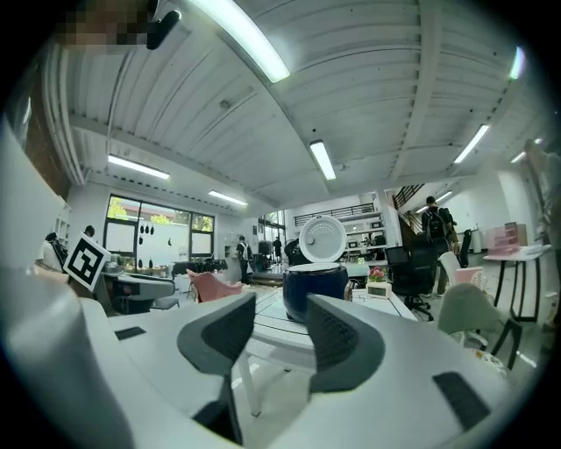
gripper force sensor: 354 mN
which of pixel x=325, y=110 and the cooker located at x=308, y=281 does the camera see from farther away Pixel x=325, y=110.
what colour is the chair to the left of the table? pink
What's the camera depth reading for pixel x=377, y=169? 2.72 m.
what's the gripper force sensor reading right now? the gripper force sensor reads 354 mN.
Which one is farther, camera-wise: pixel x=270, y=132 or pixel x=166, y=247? Pixel x=166, y=247.
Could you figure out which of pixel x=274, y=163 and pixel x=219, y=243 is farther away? Pixel x=219, y=243.
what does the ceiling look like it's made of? white corrugated metal
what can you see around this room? there's a dark blue pot-like appliance with its white lid up on a white table, plus chairs, a few people, windows, ceiling lights and a black and white marker.
